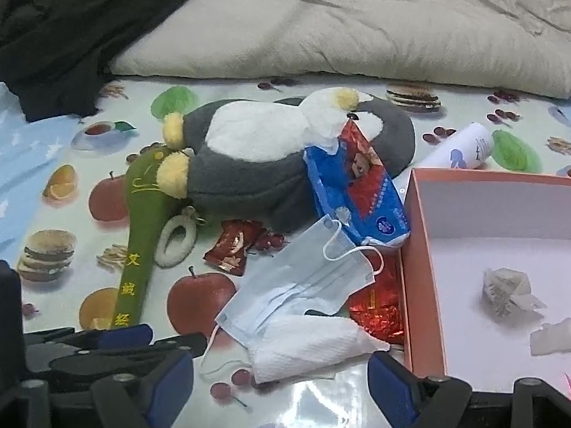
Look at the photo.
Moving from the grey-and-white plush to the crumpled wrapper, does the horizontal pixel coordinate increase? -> Yes.
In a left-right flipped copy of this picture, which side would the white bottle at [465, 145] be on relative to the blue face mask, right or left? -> Left.
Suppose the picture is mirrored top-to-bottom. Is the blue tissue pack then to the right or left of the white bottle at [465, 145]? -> Left.
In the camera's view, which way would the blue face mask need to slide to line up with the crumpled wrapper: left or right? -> Right.
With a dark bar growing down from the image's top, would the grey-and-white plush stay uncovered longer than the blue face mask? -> No.
